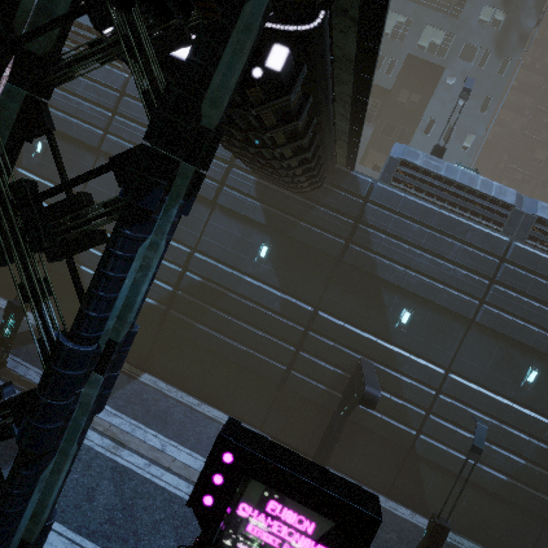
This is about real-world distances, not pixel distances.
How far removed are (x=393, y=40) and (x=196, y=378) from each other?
2758cm

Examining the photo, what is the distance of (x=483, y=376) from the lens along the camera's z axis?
17159 mm

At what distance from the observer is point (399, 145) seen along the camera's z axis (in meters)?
17.8

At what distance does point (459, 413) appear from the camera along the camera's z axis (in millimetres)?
17230

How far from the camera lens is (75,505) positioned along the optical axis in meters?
11.3

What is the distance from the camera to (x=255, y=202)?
17.9 metres

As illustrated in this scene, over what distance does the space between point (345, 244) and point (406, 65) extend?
21.9 meters

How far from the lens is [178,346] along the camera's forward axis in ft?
62.8

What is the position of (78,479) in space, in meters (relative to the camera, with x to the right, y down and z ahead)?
(-5.39, 5.64, 12.13)

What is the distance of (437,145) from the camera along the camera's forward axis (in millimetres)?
19089

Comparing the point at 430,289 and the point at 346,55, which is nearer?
the point at 346,55

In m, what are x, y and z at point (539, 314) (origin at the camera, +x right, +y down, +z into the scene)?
(10.67, 1.55, 16.43)

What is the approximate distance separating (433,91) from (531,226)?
2003 cm

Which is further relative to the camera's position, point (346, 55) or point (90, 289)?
point (346, 55)

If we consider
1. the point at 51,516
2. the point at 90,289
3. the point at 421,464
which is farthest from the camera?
the point at 421,464

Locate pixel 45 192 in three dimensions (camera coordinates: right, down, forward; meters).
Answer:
(-2.58, -0.95, 4.75)

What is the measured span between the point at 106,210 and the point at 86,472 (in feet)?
32.5

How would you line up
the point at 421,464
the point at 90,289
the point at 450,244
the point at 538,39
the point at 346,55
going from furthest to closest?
the point at 538,39 → the point at 421,464 → the point at 450,244 → the point at 346,55 → the point at 90,289

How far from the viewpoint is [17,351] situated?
54.6 ft

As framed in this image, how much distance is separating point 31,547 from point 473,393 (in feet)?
52.3

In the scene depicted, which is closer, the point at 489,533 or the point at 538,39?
the point at 489,533

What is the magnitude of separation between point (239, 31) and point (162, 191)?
2.04 meters

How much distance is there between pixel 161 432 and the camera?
51.7 feet
